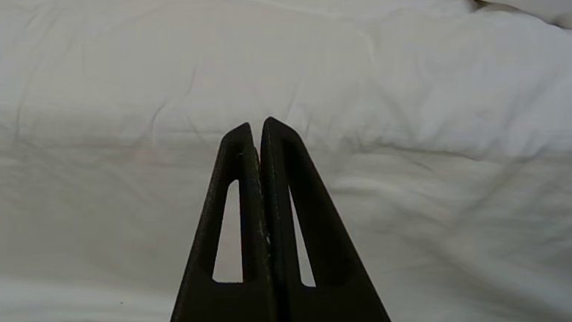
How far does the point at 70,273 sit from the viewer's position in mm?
453

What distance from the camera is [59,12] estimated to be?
0.413 m

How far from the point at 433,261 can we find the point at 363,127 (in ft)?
0.498

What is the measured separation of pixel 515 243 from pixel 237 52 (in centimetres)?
29.5

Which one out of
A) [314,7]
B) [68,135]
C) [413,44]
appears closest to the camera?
[68,135]

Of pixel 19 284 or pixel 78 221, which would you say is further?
pixel 19 284

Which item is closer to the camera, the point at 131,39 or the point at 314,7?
the point at 131,39

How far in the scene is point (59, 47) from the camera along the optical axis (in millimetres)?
380

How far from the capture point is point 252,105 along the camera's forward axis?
14.69 inches

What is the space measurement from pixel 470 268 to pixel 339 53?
0.229m

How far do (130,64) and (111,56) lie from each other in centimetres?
1.9

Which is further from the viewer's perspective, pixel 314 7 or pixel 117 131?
pixel 314 7

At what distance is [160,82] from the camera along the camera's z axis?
372mm

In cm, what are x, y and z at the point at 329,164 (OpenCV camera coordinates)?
(3.3, 0.3, 39.6)

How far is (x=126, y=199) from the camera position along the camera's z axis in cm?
39.6

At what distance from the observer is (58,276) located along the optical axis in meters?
0.454

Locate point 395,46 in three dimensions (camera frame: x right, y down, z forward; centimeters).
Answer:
(9.3, -9.9, 43.2)

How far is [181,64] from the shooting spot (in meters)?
0.383

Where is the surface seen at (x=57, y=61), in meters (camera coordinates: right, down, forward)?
(-0.188, -0.082, 0.369)

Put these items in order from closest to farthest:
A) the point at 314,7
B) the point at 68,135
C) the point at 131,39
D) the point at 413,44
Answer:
the point at 68,135
the point at 131,39
the point at 413,44
the point at 314,7

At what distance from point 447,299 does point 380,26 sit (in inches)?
10.53

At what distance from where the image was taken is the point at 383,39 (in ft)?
1.440

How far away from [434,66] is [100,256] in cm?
34.5
